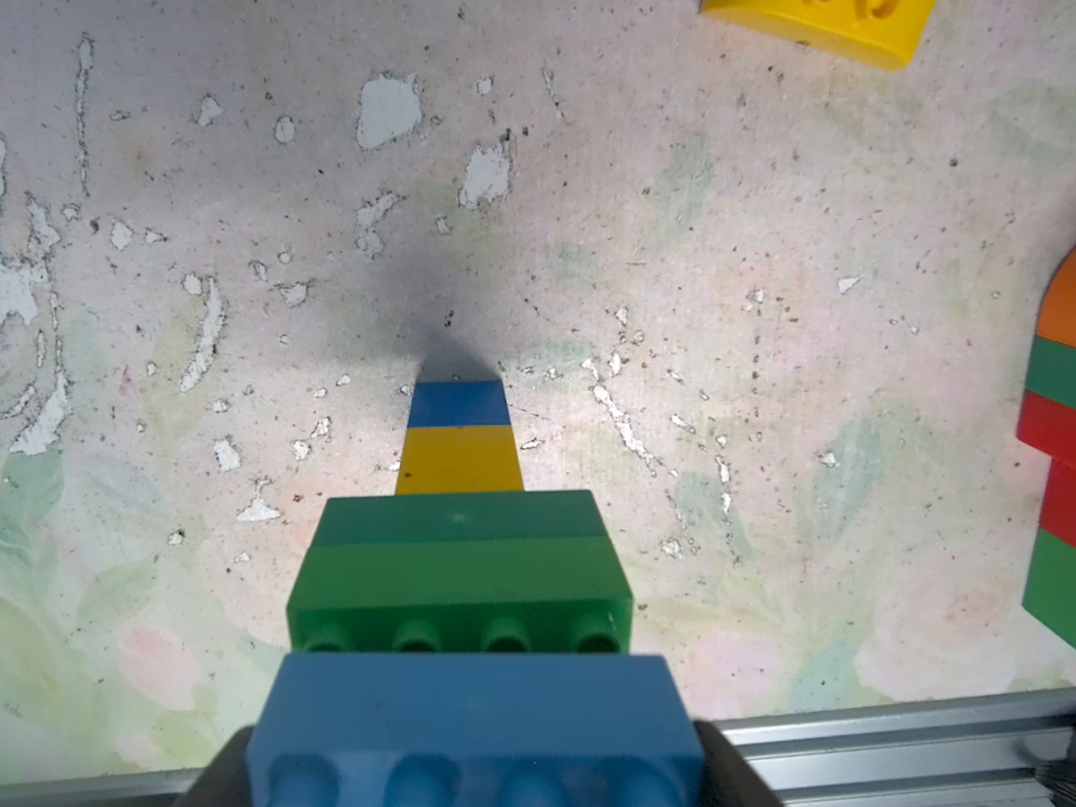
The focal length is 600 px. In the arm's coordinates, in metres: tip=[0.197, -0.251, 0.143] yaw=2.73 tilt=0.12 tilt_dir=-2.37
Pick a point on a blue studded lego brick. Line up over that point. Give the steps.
Blue studded lego brick: at (436, 771)
Where the gripper would land: (475, 732)
Offset right in the picture ~ -0.005 m
Offset up in the picture ~ 0.015 m (measured parallel to the ground, though from here the point appears below the landing spot)
Picture right, in the arm's axes = (cos(yaw), sin(yaw)) = (cos(2.73), sin(2.73)) = (-0.916, 0.400)
Picture up, in the arm's axes = (-sin(yaw), cos(yaw)) = (-0.400, -0.916)
Move = offset right * picture right + offset up * picture up = -0.005 * (-0.916, 0.400) + 0.015 * (-0.400, -0.916) = (-0.001, -0.016) m
Goal = tip + move = (0.197, -0.251) + (-0.001, -0.016) = (0.196, -0.267) m
Length of the move = sqrt((-0.001)**2 + (-0.016)**2) = 0.016 m
Lined up before moving (within 0.02 m)? 0.016 < 0.02, so yes
